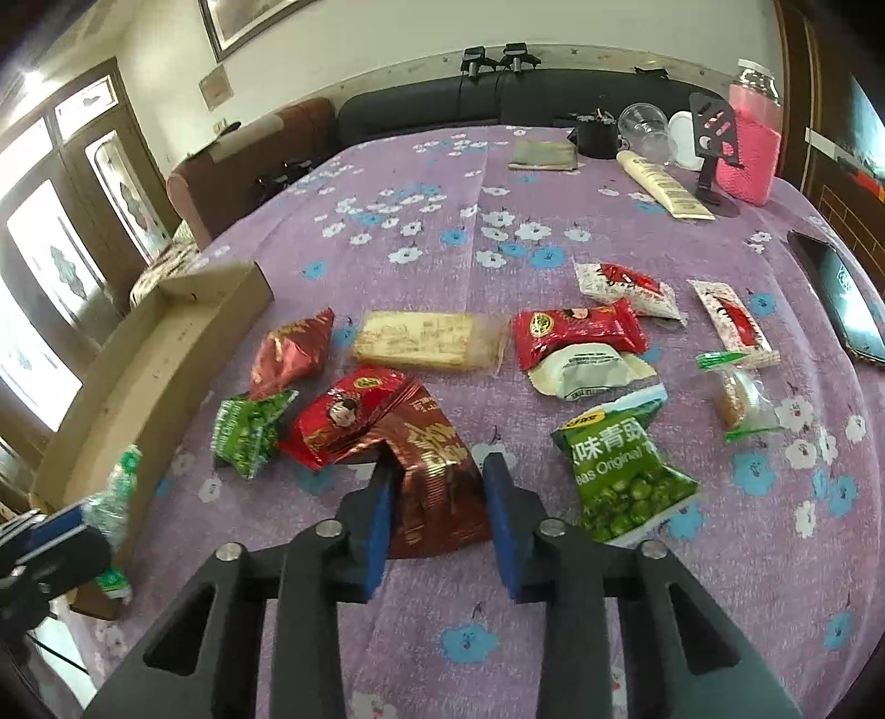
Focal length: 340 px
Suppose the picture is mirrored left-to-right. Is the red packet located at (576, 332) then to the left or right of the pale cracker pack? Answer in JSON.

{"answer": "left"}

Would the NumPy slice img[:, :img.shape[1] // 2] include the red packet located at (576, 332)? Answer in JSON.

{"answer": "no"}

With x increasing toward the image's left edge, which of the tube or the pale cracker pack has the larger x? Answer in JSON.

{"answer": "the pale cracker pack"}

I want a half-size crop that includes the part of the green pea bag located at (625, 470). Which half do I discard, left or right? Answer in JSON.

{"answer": "left"}

